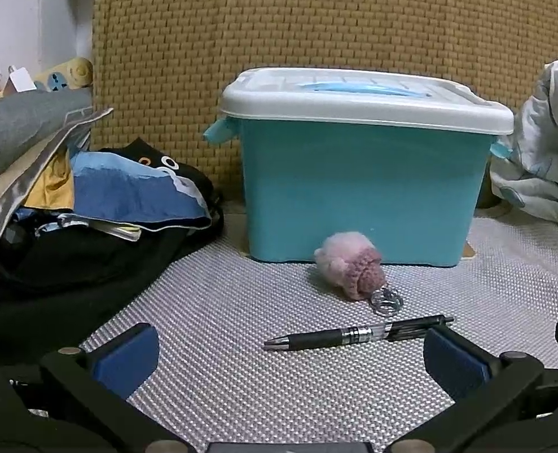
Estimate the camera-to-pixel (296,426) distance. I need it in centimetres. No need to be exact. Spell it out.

Twenty-two centimetres.

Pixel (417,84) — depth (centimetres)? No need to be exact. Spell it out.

Forty-five centimetres.

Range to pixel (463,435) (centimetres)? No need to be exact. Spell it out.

Six centimetres.

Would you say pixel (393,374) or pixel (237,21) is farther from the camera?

Pixel (237,21).

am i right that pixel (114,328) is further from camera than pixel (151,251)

Nope.

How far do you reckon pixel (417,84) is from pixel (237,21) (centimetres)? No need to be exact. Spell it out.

Twenty-seven centimetres.

